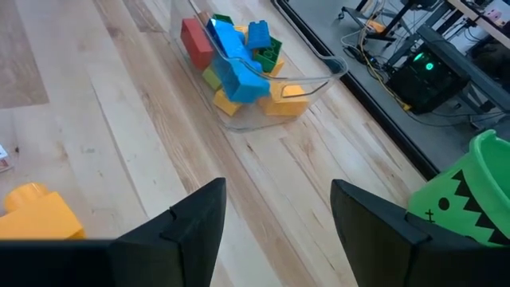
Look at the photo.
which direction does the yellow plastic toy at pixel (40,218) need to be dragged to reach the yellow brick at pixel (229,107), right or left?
Right.
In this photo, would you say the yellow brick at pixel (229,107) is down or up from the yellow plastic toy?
Up.
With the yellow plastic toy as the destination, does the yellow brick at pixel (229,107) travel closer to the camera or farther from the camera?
Closer.
